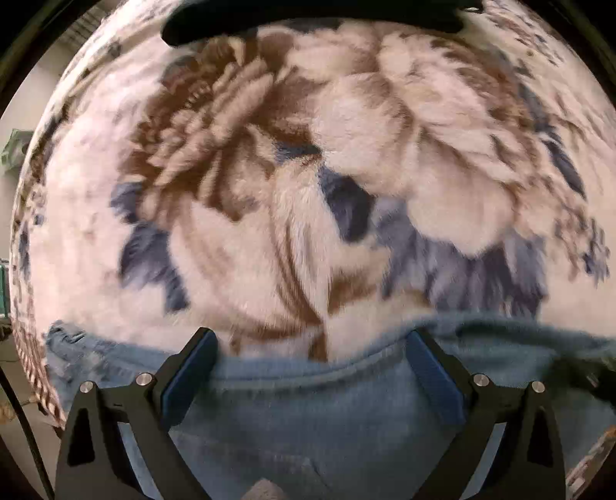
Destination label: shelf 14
Compared with pixel (141, 103), is pixel (455, 227) closer to the camera? Return JSON.
=> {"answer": true}
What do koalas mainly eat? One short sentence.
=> Koalas mainly eat eucalyptus leaves.
How far would I have to move to get from pixel (206, 193) to pixel (289, 199) in a straight line? In inches, please. A rough figure will do. Return JSON.
=> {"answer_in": 2}
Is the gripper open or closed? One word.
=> Open
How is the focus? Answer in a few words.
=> Somewhat soft and blurry
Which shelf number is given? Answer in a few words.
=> Shelf 14
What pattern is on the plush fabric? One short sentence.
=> It has large brown and cream flowers with grey-blue leaves.
